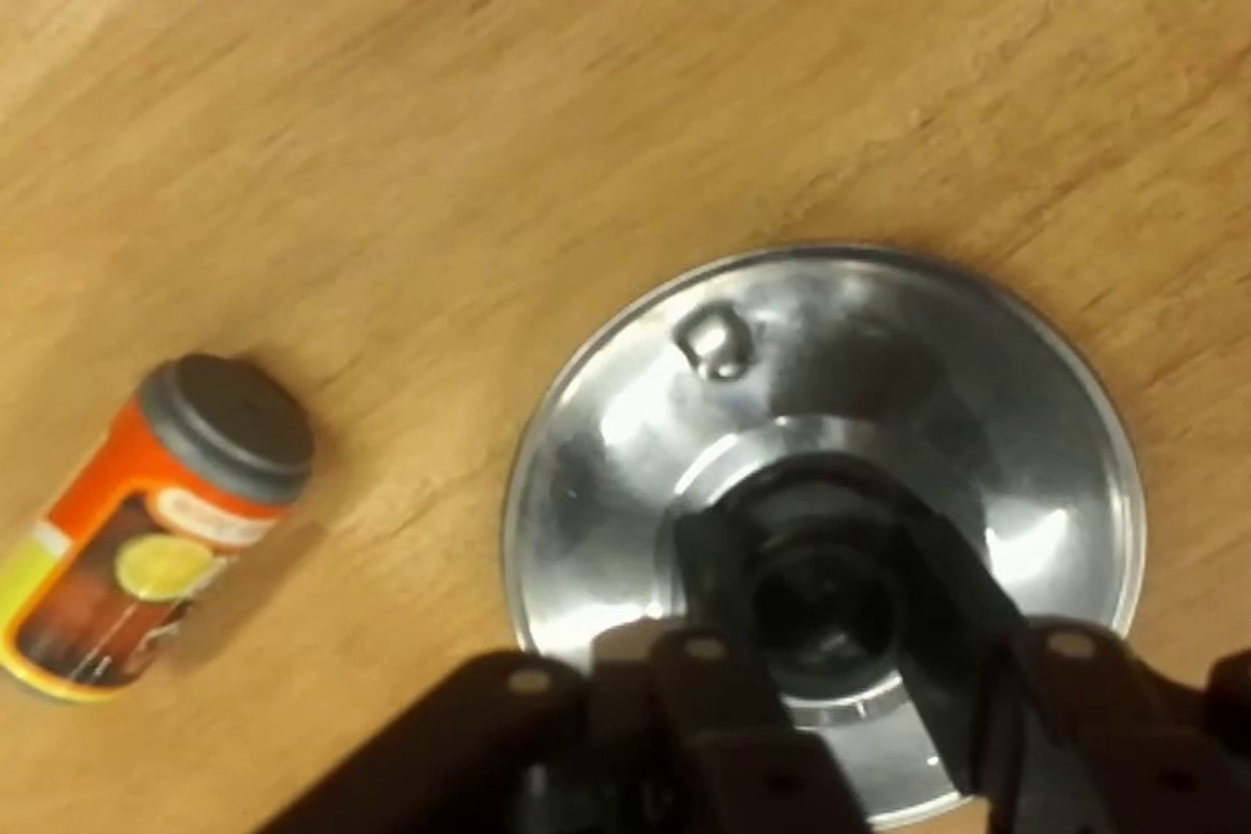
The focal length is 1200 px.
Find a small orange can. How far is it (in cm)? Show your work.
Location: (187, 487)
Endpoints: (30, 683), (267, 378)
Apparent size = √((267 − 30)² + (683 − 378)²) = 386 px
Real size ≈ 5.8 cm
Distance from the camera = focal length × real size / apparent size = 1200 × 5.8 / 386 = 18.0 cm
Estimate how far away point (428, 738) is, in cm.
10.9
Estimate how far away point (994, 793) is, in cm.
14.0
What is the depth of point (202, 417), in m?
0.170
